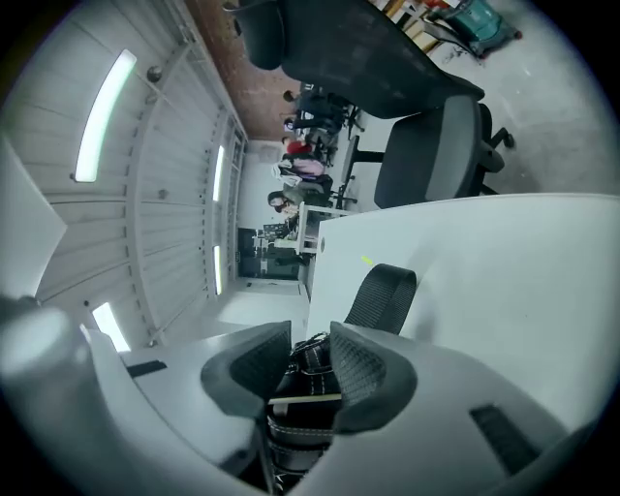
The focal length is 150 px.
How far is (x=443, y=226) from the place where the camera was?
0.351 feet

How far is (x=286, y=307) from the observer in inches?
146.16

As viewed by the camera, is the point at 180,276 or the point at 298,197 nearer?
the point at 298,197

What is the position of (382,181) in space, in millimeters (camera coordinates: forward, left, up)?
(642, -364, 347)

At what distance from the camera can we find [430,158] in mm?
351

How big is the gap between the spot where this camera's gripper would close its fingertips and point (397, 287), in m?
0.086

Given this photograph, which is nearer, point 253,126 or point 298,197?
point 298,197

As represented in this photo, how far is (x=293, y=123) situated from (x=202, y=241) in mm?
3056

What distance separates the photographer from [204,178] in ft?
8.727

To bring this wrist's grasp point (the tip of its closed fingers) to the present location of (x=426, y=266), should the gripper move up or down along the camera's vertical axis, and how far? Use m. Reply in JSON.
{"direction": "up", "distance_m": 0.038}

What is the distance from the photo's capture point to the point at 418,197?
42.5 cm

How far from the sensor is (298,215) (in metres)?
1.741

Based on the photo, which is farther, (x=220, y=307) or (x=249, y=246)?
(x=249, y=246)

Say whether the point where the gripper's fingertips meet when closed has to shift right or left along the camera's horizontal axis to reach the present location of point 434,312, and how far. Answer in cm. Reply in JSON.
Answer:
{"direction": "right", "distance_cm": 12.5}

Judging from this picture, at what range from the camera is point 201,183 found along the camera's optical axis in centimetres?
259.9

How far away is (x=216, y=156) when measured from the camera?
265.4cm

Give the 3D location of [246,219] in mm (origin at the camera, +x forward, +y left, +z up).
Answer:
(4236, 1901, 984)

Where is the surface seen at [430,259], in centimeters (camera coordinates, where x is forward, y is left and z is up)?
(12.0, -12.0, -0.7)

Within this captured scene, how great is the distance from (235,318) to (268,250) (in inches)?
89.51

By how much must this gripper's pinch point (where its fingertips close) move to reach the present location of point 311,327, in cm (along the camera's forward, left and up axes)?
(52.0, -2.0, -29.7)

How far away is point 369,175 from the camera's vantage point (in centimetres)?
163.8

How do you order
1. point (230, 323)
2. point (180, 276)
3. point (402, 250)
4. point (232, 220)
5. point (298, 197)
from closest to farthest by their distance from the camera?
point (402, 250) < point (298, 197) < point (180, 276) < point (230, 323) < point (232, 220)

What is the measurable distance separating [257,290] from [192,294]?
6.635ft

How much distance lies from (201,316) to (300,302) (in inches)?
101.52

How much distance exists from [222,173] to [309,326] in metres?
4.201

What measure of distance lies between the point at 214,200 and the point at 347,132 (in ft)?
9.781

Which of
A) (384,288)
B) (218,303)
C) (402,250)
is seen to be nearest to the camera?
(384,288)
